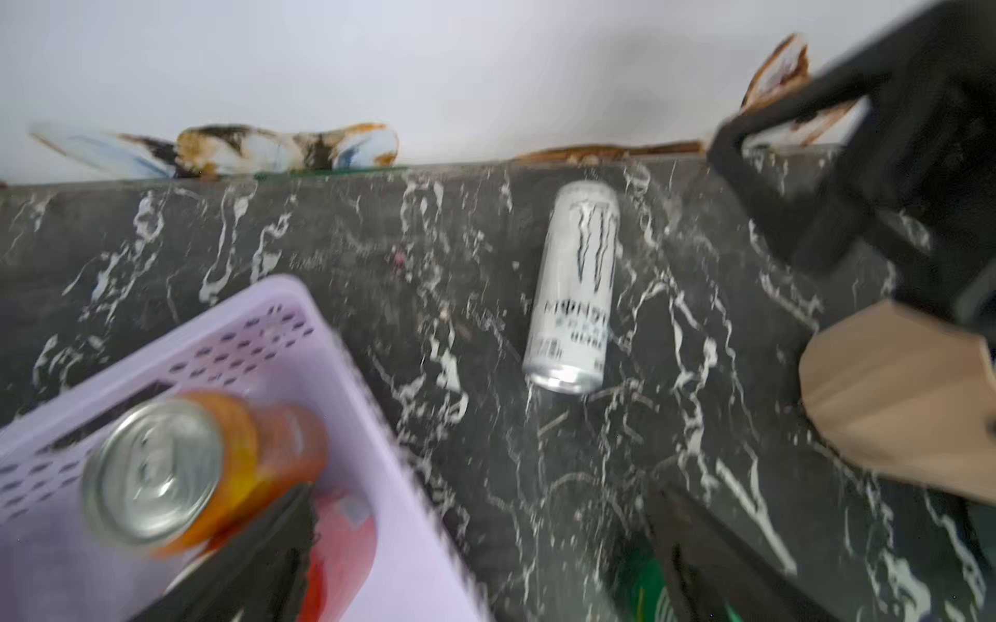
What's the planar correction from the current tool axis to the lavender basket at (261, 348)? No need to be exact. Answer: 15 centimeters to the left / 4 centimeters down
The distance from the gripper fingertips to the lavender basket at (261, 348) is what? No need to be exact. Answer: about 21 centimeters
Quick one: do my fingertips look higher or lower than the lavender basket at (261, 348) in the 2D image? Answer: lower
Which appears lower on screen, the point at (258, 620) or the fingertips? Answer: the point at (258, 620)
